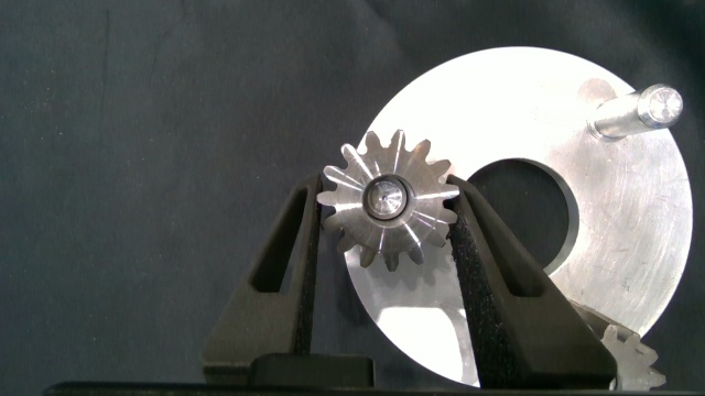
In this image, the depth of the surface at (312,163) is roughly 6in.
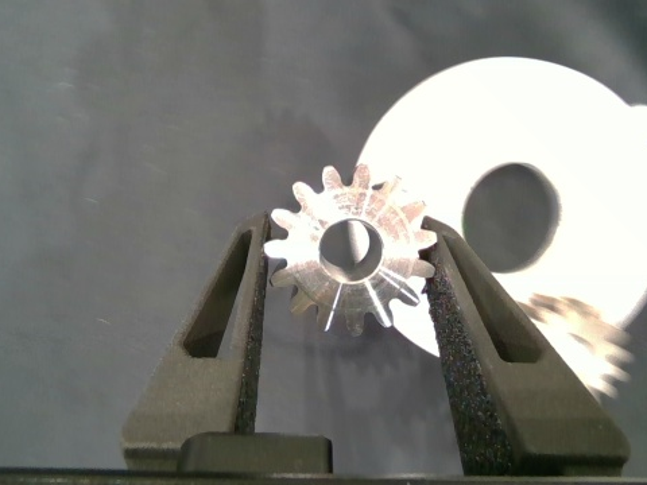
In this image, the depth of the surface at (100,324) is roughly 8in.
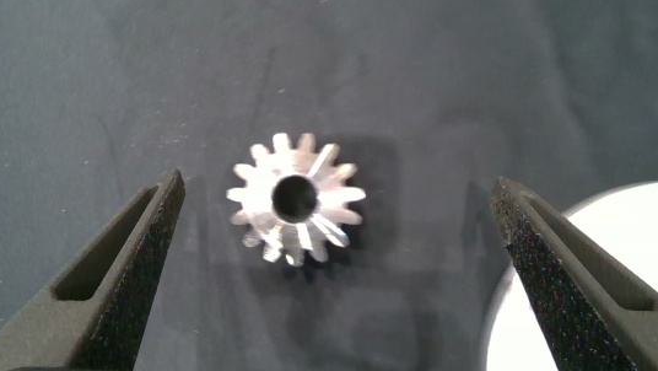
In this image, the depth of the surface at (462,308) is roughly 6in.
